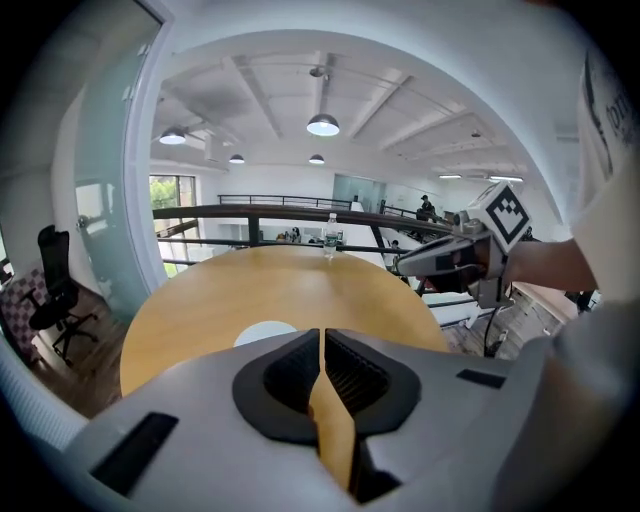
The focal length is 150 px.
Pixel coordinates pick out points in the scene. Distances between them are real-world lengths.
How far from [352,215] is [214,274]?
2.532 ft

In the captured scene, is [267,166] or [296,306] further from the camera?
[267,166]

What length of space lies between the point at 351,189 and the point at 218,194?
5852 mm

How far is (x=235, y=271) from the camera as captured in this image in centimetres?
57.9

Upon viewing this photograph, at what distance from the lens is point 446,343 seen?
1.001ft

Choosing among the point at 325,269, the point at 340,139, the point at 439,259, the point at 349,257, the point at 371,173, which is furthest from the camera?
the point at 371,173

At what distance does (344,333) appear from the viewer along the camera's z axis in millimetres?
95

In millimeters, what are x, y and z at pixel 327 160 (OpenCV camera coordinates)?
(321, -3860, 5527)

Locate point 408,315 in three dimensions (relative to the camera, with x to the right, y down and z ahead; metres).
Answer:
(0.279, 0.189, 0.416)

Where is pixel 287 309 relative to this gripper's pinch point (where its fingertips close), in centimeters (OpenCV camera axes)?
(-10.1, 10.4, 30.8)

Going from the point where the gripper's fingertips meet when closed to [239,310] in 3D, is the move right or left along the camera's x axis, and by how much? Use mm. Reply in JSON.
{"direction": "left", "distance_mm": 237}

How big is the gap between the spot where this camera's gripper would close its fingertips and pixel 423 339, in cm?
39.0

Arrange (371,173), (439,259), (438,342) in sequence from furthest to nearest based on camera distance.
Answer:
1. (371,173)
2. (438,342)
3. (439,259)

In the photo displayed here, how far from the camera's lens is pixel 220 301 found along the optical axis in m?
0.41

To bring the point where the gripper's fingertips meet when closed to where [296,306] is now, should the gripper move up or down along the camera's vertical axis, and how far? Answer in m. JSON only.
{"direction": "down", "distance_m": 0.100}

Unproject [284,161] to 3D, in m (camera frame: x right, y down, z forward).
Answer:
(-1.411, -3.789, 5.421)

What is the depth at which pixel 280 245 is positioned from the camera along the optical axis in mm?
903

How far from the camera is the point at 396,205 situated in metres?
6.63

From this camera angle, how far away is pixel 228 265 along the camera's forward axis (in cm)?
61.8

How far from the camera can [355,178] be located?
237.08 inches

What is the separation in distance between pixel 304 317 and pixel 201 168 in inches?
254.81

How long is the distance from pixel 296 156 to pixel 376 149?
3.34 meters

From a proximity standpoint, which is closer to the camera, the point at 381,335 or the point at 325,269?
the point at 381,335

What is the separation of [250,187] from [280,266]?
652.1 cm

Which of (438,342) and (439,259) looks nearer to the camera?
(439,259)

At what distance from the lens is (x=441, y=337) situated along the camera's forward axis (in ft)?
1.07

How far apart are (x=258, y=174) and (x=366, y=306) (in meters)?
6.77
